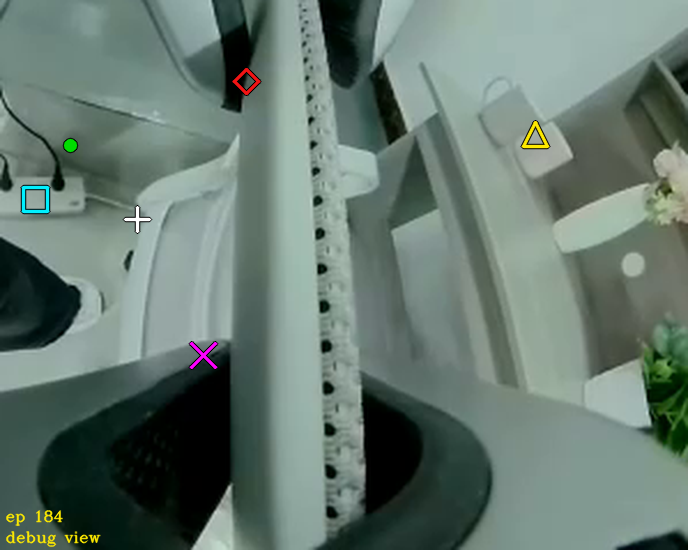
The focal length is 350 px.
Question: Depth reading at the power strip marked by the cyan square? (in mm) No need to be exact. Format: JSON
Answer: {"value_mm": 591}

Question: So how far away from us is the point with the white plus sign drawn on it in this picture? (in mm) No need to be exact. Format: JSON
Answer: {"value_mm": 790}

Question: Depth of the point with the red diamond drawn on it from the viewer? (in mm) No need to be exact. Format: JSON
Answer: {"value_mm": 71}

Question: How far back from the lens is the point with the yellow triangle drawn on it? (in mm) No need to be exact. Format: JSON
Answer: {"value_mm": 594}

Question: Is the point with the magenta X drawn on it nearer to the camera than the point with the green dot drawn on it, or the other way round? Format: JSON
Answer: {"value": "point with the magenta X drawn on it"}

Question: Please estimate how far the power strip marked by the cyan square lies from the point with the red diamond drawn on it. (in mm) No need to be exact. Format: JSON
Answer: {"value_mm": 856}

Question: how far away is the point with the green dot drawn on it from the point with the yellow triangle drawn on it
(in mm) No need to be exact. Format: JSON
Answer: {"value_mm": 995}

